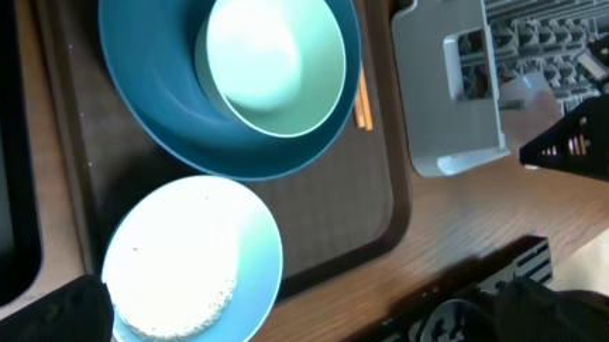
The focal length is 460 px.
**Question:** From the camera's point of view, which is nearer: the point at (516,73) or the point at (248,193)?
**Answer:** the point at (248,193)

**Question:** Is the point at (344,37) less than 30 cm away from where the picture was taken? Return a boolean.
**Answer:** false

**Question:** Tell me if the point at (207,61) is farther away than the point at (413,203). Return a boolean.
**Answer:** false

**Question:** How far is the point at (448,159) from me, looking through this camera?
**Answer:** about 46.7 cm

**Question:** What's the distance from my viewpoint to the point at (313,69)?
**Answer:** about 36.6 cm

